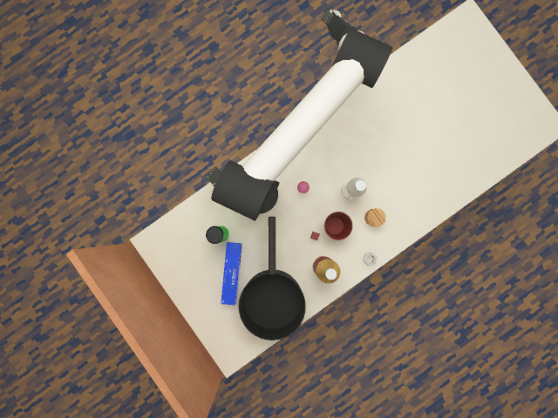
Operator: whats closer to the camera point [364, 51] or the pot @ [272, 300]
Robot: Point [364, 51].
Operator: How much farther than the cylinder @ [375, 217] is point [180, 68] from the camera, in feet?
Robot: 2.9 feet.
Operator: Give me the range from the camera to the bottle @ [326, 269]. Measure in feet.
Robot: 3.8 feet.
